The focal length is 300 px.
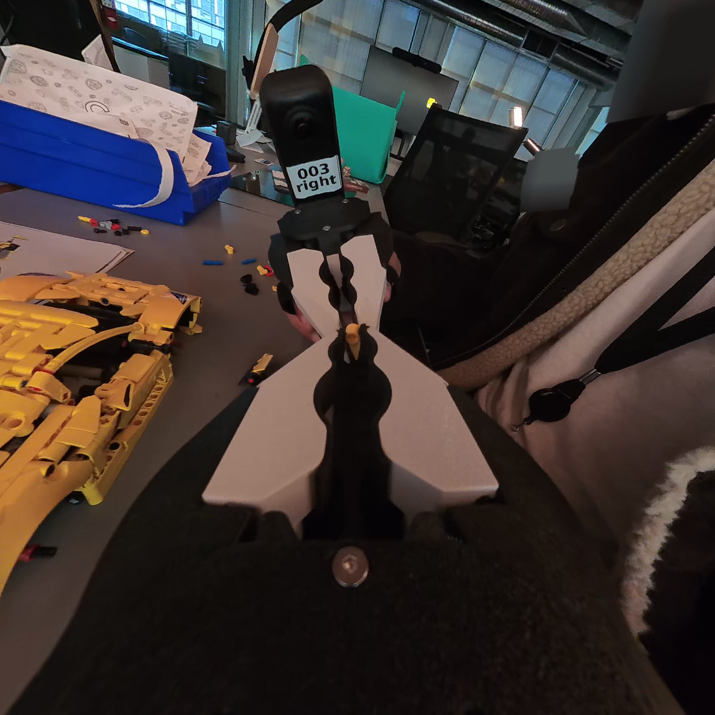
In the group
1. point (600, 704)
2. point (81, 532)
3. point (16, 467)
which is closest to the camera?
point (600, 704)

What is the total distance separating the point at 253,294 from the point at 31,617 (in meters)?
0.31

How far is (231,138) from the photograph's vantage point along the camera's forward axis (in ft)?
3.51

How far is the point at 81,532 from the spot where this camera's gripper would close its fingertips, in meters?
0.18

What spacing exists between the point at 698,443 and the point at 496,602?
0.24m

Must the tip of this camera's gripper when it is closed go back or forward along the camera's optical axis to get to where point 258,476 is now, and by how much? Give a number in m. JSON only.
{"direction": "back", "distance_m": 0.085}

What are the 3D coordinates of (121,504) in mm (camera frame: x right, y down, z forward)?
(-135, 84, 172)

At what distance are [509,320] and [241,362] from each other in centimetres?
28.5

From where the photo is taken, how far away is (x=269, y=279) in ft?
1.36

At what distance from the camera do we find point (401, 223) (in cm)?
123.5

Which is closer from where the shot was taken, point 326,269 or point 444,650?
point 444,650

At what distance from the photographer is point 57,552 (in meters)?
0.15

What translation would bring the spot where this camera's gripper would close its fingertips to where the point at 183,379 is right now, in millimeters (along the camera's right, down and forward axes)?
(-145, 33, 96)

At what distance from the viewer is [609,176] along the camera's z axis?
262 millimetres

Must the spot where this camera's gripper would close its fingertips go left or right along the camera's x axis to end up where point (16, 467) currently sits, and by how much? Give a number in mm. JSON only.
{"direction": "left", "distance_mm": 149}

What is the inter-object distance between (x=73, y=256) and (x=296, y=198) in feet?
0.92

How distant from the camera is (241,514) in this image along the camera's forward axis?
0.06 meters

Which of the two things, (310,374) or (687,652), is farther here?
(687,652)

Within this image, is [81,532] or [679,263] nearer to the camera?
[81,532]

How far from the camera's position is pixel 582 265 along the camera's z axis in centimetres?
25.7

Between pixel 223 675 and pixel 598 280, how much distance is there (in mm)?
327

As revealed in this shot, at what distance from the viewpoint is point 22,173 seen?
1.345 feet

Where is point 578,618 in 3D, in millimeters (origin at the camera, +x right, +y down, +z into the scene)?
(33, 39, 45)

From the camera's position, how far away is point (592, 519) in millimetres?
231

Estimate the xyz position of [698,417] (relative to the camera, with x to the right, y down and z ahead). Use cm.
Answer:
(22.0, 3.9, 19.3)

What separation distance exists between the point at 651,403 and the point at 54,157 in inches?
27.83

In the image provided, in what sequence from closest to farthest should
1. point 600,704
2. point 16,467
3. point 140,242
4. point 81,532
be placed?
point 600,704 → point 16,467 → point 81,532 → point 140,242
